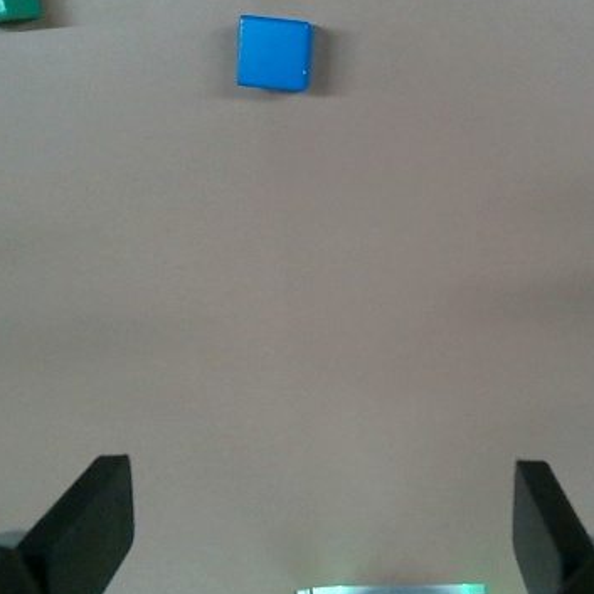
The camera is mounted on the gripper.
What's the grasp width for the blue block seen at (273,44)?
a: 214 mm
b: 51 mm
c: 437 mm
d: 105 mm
b
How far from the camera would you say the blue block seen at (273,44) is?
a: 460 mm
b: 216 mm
a
